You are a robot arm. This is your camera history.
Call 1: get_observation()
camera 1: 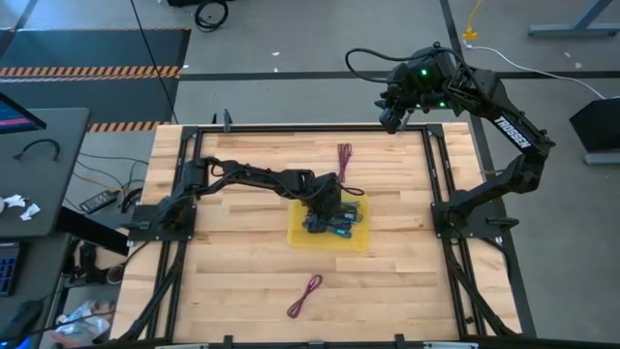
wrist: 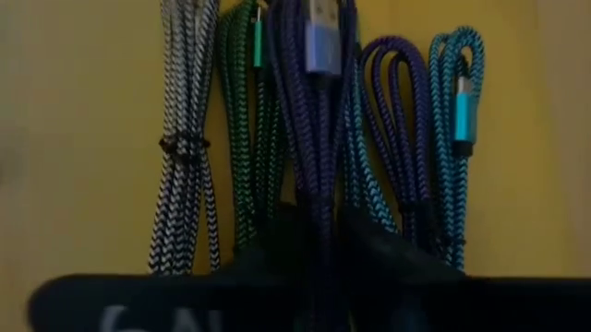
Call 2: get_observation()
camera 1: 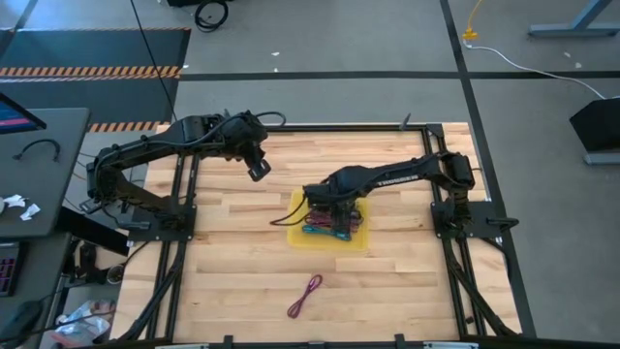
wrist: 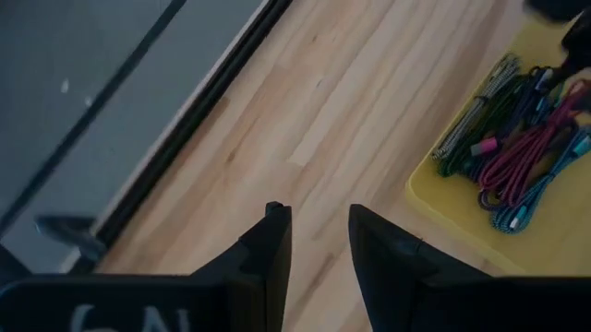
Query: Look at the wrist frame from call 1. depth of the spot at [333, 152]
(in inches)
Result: 3.8 inches
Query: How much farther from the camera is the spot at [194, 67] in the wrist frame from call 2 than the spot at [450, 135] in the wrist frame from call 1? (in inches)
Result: 51.0 inches
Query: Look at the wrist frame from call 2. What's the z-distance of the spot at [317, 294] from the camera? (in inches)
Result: 13.7 inches
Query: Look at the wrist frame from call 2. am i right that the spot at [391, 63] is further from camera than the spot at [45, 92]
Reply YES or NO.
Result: NO
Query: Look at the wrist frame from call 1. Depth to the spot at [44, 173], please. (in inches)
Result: 4.4 inches
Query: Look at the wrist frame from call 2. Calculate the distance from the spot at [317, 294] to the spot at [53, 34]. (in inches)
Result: 77.9 inches
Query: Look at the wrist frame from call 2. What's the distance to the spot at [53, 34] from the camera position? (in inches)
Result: 61.4 inches
